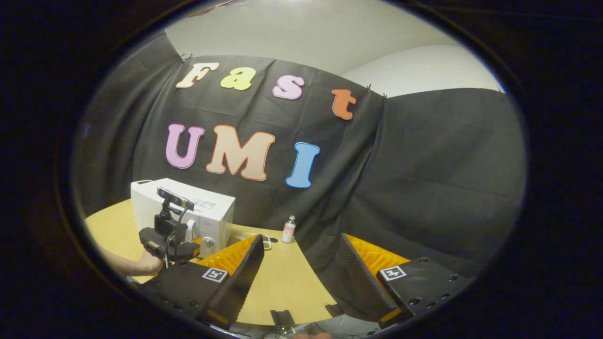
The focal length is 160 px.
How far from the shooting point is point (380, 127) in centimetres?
101.2

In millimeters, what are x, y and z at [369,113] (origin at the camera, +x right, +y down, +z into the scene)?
(514, -524, 1013)

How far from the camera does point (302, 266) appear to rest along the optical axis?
0.598 m

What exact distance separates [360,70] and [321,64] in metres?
0.575

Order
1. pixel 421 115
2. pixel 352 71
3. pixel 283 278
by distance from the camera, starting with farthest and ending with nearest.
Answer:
pixel 352 71 > pixel 421 115 > pixel 283 278

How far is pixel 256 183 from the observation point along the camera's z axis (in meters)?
0.863

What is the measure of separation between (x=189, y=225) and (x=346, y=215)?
0.993 m

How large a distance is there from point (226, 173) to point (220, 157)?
10.8 cm

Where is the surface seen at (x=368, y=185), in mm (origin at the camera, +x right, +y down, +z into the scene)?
(449, 101, 965)

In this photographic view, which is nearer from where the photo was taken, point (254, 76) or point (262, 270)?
point (262, 270)

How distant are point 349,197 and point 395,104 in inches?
36.03

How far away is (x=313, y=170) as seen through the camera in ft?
3.151

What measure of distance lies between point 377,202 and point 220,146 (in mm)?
1022

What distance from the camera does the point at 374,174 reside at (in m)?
0.950

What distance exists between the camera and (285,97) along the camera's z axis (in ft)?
2.794

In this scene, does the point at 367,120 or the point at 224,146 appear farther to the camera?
the point at 367,120

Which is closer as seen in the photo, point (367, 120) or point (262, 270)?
point (262, 270)

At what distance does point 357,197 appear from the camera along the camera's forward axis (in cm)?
102.0

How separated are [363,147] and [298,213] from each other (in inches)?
27.44

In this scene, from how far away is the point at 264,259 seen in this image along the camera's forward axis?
1.929 feet

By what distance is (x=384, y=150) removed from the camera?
92.9 cm

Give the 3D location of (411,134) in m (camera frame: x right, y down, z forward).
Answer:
(0.693, -0.276, 0.750)

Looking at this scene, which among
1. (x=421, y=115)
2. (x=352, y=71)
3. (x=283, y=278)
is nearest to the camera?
(x=283, y=278)
